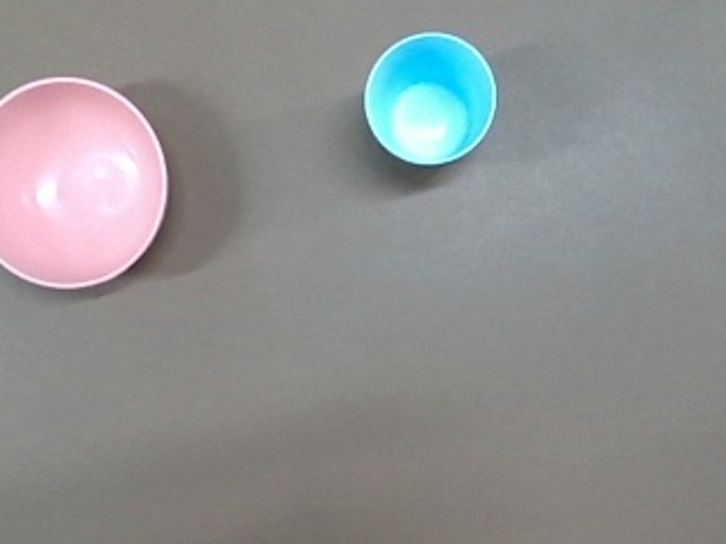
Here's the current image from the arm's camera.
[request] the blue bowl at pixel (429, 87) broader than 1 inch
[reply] Yes
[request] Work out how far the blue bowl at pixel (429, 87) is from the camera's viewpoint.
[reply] Close to 584 millimeters.
